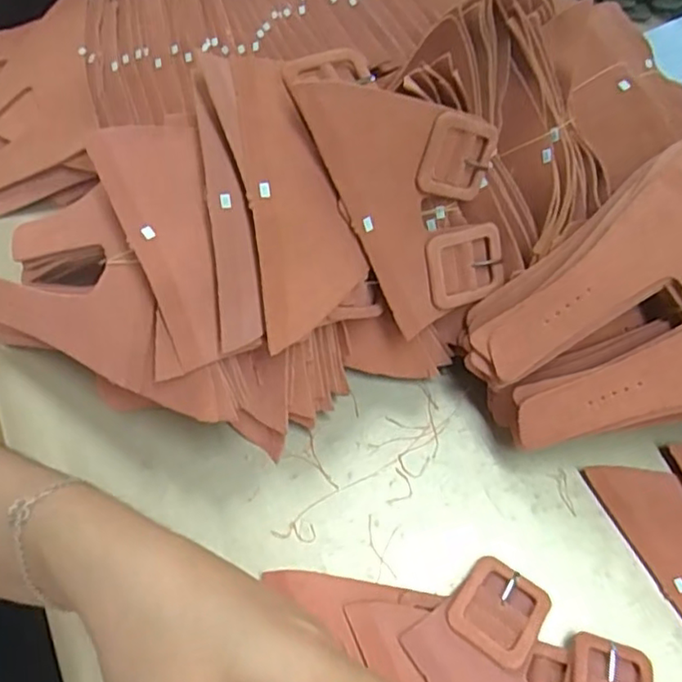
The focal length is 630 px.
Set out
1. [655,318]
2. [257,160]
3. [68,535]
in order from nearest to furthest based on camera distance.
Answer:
[68,535]
[257,160]
[655,318]

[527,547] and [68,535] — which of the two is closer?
[68,535]

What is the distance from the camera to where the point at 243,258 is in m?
0.342

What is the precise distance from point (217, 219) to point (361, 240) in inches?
3.24

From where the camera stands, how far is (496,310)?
38.0 cm

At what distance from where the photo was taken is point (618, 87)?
1.467 feet

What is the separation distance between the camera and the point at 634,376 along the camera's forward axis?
35.1 cm

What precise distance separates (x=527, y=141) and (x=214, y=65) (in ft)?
0.671

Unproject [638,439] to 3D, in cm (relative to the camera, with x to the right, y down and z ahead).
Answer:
(19.7, 6.5, 41.5)

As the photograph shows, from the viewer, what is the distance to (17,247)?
43.8 centimetres

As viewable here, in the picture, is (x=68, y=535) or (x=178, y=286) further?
(x=178, y=286)

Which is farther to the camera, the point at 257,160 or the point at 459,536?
the point at 459,536

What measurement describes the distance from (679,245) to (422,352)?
0.165 meters

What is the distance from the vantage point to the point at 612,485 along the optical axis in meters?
0.402

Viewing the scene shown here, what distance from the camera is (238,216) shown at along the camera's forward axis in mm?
342

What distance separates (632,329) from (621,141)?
14.7cm

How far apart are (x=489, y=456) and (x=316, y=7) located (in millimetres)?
405

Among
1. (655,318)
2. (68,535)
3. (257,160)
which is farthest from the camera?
(655,318)

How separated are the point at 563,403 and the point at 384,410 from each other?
12.1 cm

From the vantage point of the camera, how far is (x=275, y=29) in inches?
21.31

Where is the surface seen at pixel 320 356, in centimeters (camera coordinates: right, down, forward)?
(-1.3, 1.0, 39.7)

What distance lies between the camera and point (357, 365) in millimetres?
428

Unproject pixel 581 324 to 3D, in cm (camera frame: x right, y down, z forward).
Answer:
(13.6, -1.0, 35.6)
